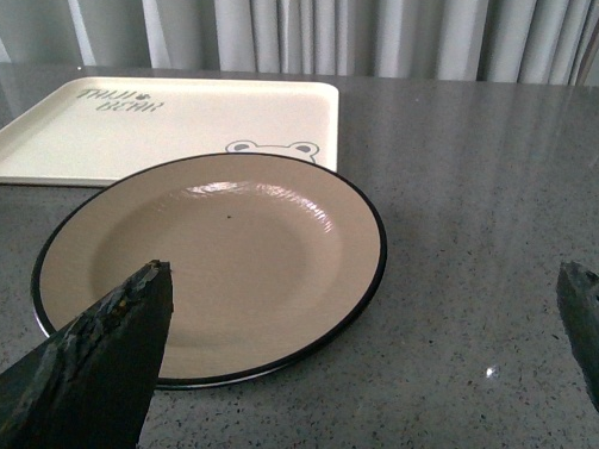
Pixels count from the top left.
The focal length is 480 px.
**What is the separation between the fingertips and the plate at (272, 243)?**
0.247 m

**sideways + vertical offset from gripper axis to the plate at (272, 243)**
left by 0.040 m and down by 0.149 m

